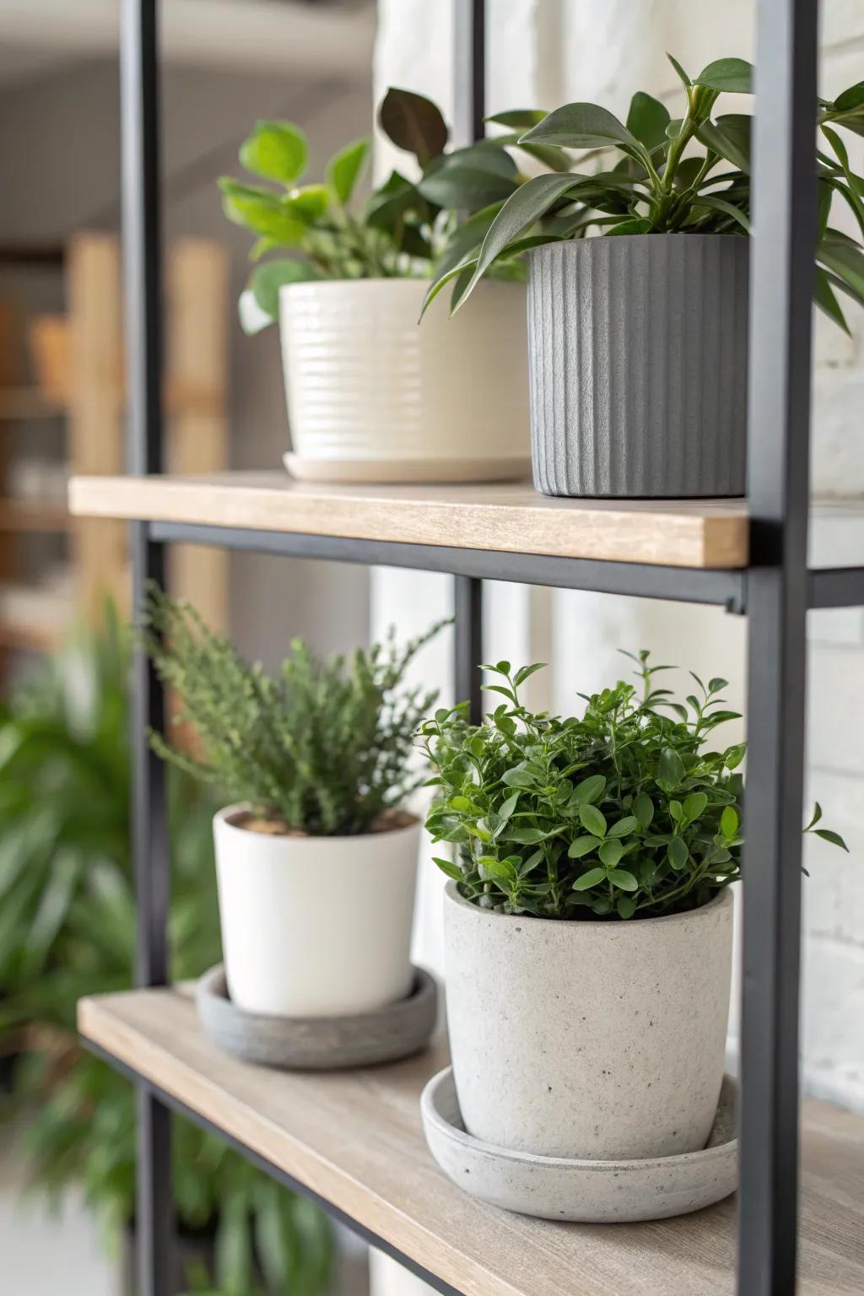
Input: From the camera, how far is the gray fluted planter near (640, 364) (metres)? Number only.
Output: 1.065
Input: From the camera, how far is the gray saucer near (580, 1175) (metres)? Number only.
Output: 1.133
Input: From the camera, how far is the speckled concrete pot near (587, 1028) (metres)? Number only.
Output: 1.126
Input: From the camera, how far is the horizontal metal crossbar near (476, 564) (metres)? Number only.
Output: 1.104
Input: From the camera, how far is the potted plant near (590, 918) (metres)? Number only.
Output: 1.143
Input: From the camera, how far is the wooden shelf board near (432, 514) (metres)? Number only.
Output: 1.119
